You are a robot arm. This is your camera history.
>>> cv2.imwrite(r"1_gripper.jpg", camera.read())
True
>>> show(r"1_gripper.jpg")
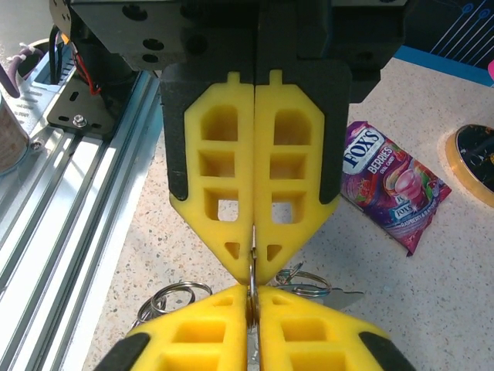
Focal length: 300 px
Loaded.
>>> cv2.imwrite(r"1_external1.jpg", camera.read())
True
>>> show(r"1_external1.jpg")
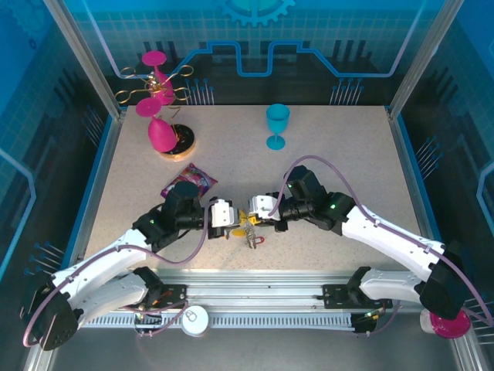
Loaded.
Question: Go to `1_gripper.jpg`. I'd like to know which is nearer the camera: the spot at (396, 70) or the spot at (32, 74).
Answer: spot at (32, 74)

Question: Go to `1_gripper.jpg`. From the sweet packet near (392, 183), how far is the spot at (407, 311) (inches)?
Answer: 5.7

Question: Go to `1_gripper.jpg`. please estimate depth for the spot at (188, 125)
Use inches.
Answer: 3.4

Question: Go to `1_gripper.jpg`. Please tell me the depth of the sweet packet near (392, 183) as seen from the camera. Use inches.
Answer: 14.4

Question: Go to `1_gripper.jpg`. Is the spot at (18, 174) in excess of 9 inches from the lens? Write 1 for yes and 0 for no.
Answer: 1

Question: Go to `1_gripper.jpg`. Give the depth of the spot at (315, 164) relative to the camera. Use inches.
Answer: 3.5

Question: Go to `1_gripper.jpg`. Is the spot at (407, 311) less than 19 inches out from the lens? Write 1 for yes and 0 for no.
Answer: 1

